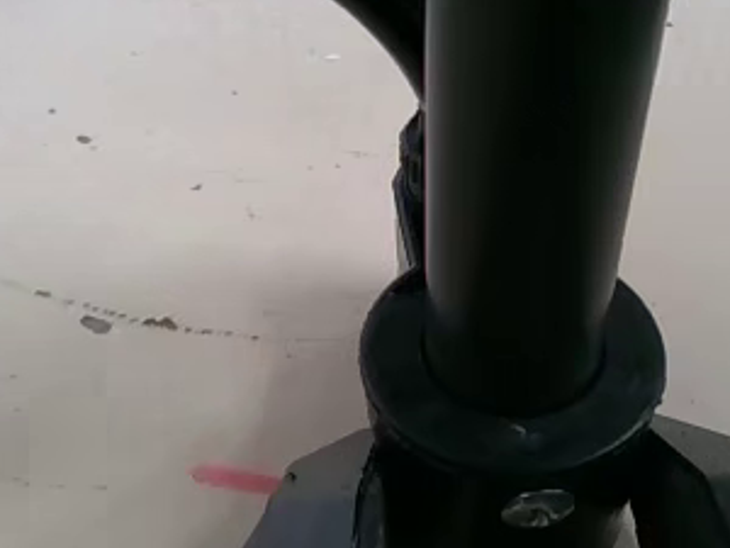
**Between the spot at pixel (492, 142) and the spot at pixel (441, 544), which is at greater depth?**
spot at pixel (441, 544)

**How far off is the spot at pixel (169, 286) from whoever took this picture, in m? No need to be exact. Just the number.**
0.13

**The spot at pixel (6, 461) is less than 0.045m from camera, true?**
nope

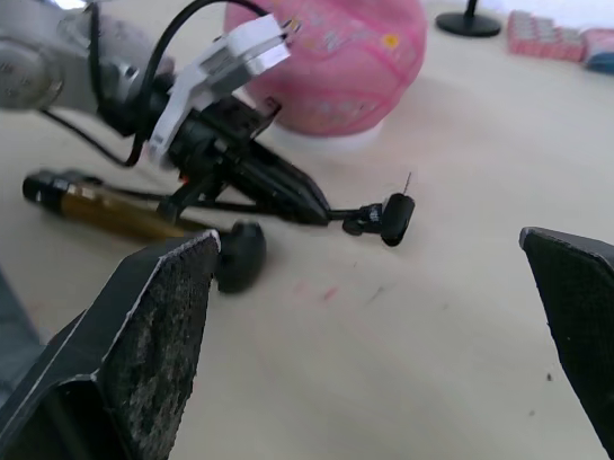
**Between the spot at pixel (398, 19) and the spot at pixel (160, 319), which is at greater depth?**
spot at pixel (398, 19)

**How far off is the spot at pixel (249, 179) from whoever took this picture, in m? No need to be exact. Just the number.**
0.27

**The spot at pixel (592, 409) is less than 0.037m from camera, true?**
nope

